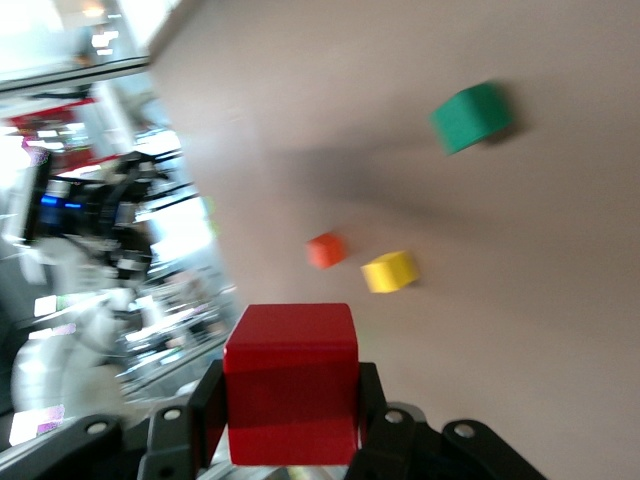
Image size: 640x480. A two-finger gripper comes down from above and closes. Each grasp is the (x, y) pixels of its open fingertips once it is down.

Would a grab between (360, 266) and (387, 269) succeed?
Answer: No

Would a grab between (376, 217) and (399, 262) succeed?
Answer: No

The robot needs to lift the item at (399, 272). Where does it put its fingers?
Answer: [[377, 248], [408, 290]]

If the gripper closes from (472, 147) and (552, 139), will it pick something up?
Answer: No

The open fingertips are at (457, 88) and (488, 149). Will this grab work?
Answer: Yes

